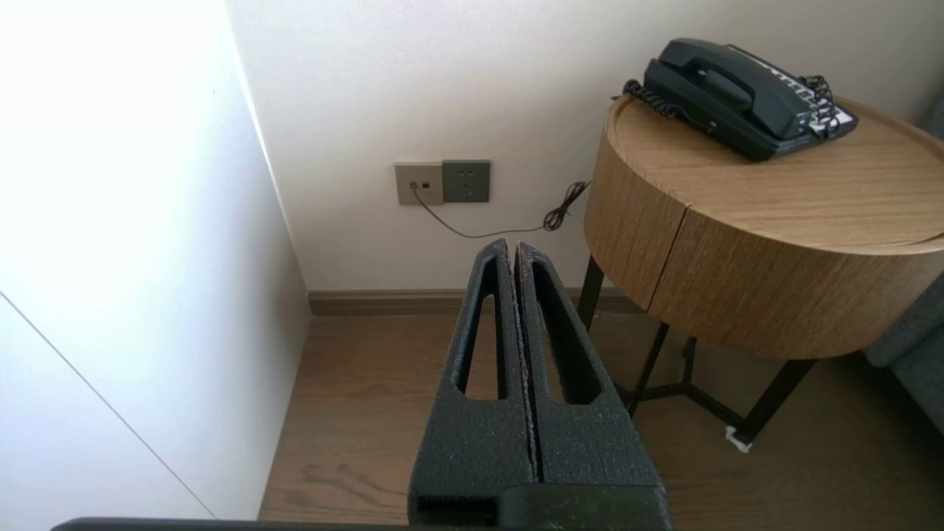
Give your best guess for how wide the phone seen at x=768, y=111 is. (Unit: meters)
Approx. 0.097 meters.
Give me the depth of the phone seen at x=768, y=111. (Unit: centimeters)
Approx. 51.4 centimeters.
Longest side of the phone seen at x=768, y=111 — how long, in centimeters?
Approx. 23.2 centimeters.
